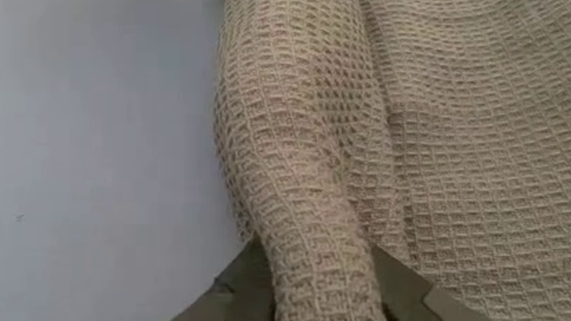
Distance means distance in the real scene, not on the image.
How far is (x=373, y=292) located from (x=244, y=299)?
21 millimetres

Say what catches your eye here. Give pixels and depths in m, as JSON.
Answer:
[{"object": "towel", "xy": [289, 150], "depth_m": 0.091}]

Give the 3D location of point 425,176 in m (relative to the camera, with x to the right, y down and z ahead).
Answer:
(0.043, 0.005, 0.139)

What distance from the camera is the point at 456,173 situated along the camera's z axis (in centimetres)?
14.0

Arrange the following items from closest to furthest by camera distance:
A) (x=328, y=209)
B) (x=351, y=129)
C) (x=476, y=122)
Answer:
(x=328, y=209), (x=351, y=129), (x=476, y=122)

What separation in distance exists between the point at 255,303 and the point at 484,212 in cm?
9.0

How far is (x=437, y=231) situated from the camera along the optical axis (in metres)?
0.13

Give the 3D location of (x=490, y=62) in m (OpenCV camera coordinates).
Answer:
(0.074, -0.035, 0.165)

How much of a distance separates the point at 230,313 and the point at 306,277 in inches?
0.56

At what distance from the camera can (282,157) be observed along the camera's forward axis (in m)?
0.09

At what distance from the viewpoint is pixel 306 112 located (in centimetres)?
9.8

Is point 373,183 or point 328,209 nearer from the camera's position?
point 328,209

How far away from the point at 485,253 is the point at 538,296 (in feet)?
0.05

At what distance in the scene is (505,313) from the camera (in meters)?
0.11

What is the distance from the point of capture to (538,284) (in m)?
0.12

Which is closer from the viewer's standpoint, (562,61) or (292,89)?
(292,89)

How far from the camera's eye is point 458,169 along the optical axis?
0.463 ft

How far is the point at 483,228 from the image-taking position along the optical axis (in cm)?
12.9
